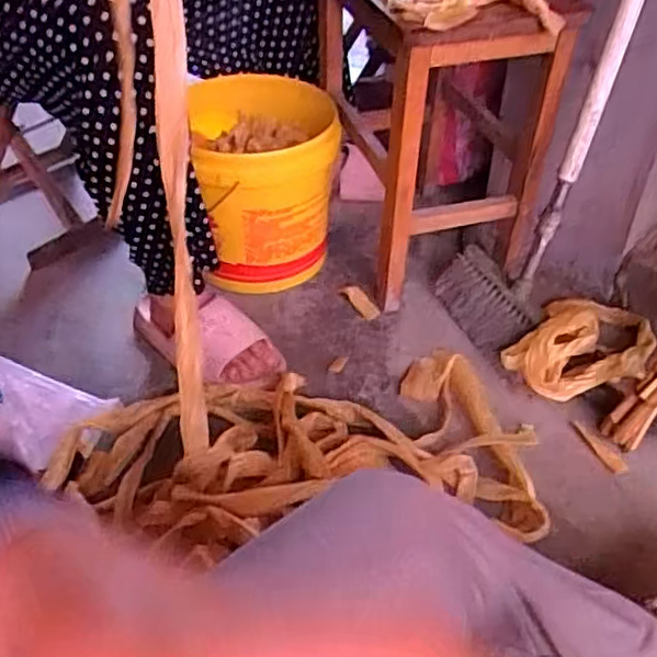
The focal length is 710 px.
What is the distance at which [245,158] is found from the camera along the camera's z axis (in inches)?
35.56

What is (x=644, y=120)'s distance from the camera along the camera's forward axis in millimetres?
908

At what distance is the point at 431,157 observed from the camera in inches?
51.04

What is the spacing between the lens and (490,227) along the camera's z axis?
1.103m

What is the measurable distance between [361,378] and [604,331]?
0.368m

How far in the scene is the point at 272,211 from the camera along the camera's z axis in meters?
0.978

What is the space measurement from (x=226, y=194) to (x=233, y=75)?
9.76 inches

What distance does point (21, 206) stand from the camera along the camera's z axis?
1.171m

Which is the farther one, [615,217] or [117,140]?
[615,217]

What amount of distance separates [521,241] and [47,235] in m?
0.738

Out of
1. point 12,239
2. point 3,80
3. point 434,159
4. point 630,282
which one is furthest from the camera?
point 434,159

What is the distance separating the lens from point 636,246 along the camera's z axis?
3.321ft

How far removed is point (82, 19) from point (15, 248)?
55.7cm

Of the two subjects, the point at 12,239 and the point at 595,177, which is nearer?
the point at 595,177

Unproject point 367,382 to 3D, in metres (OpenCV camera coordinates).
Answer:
(0.053, 0.072, 0.946)

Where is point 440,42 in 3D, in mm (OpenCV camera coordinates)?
(121, -310, 763)

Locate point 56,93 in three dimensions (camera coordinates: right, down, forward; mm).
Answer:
(-298, -257, 778)

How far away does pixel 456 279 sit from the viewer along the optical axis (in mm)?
1012

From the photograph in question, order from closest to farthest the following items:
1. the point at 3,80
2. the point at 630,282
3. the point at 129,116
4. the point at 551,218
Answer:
the point at 129,116
the point at 3,80
the point at 551,218
the point at 630,282

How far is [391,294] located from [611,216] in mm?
334

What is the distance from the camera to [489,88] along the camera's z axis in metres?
1.176

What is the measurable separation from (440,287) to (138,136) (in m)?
0.489

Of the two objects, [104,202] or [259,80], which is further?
[259,80]
